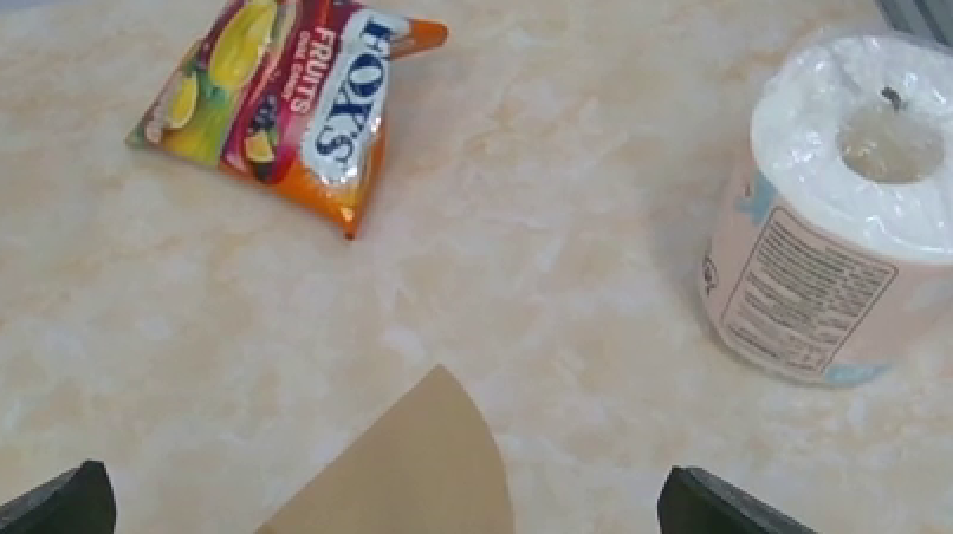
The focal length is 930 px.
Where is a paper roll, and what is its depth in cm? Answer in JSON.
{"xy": [899, 164], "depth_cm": 34.2}
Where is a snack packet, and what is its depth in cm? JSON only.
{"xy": [270, 100], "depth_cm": 47.7}
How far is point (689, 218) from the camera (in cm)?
47.1
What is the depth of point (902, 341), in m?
0.384
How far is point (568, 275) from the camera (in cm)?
46.3
